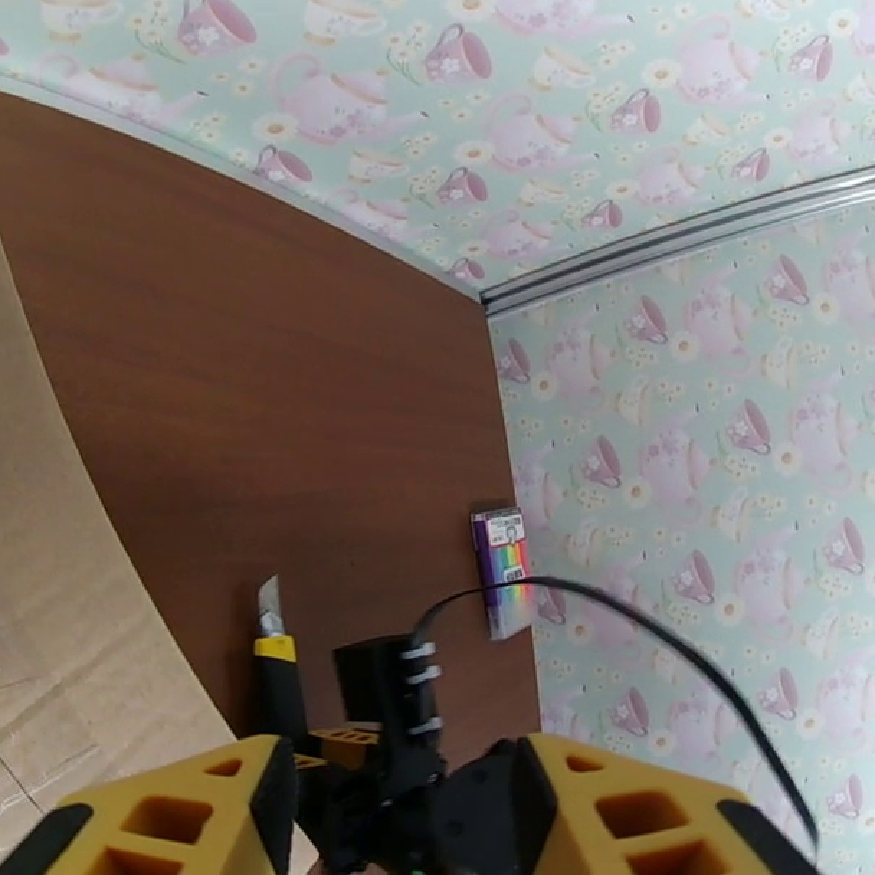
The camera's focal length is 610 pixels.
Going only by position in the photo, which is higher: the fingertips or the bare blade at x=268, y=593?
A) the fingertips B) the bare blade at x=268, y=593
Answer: B
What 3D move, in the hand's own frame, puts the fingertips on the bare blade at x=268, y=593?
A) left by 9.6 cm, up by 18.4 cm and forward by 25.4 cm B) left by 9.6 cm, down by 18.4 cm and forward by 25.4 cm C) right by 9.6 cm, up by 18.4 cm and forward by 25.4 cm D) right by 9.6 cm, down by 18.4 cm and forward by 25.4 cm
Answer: B
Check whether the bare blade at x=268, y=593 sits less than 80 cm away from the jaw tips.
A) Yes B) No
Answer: A
